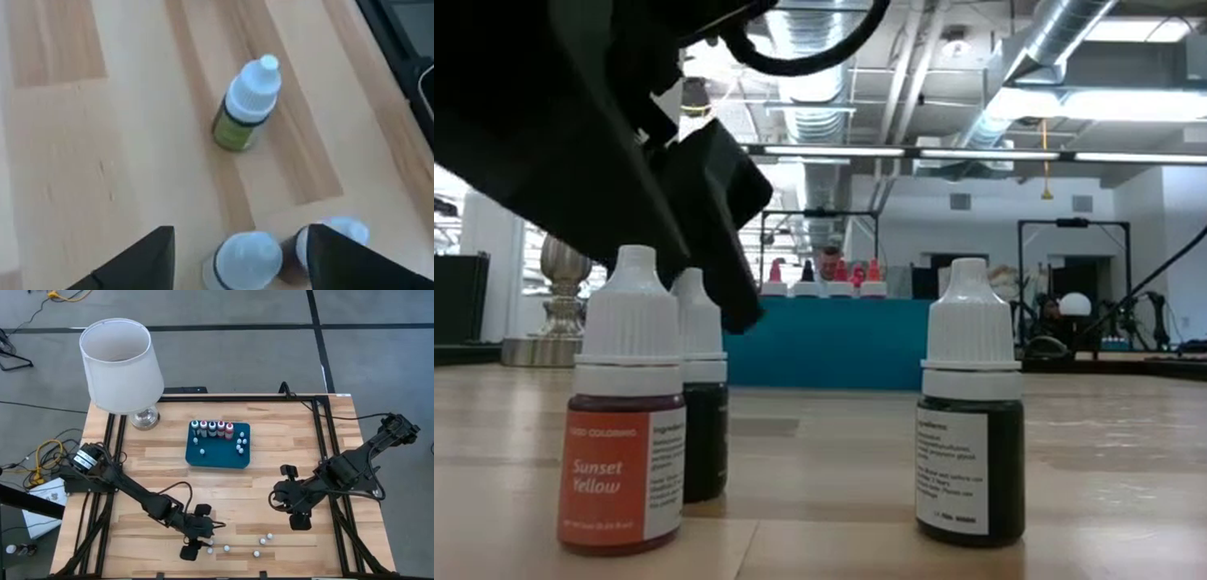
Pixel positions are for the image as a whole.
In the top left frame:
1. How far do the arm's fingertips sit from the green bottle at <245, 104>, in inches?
2.1 in from the fingertips.
